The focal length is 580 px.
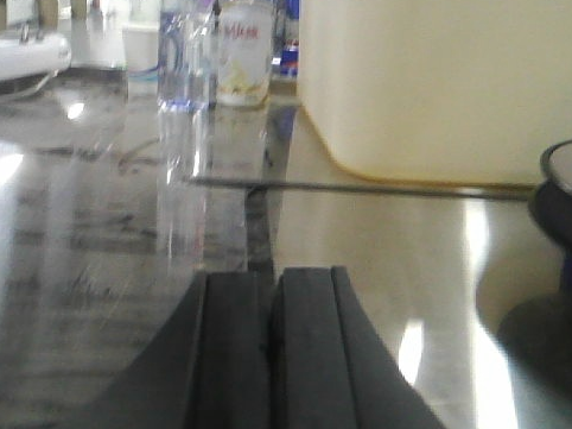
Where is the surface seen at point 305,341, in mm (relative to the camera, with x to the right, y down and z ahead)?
(3, 19, 90)

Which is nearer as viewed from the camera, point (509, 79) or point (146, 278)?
point (146, 278)

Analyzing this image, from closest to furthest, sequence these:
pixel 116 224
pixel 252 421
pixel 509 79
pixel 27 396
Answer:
pixel 252 421, pixel 27 396, pixel 116 224, pixel 509 79

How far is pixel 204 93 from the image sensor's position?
66.2 cm

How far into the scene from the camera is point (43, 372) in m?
0.24

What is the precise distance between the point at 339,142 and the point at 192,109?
0.732 feet

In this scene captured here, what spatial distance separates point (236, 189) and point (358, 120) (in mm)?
113

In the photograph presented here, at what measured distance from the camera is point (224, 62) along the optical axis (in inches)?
26.40

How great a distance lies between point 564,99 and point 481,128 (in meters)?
0.07

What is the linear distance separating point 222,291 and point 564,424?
7.73 inches

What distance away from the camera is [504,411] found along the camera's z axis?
9.73 inches

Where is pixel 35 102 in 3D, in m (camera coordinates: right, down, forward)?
(-0.269, -0.119, 0.612)

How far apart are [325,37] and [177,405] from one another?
1.611 ft

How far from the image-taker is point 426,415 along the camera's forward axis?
76mm

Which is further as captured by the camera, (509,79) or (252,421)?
(509,79)

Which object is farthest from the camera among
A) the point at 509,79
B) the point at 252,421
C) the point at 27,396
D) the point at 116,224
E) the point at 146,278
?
the point at 509,79

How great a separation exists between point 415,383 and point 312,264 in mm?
109

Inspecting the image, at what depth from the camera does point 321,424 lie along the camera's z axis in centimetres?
7.5

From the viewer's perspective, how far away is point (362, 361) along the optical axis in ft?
0.28

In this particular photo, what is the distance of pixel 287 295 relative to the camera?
100mm

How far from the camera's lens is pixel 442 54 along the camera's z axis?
43.1 centimetres

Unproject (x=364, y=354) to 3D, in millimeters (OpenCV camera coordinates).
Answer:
(12, 20, 88)
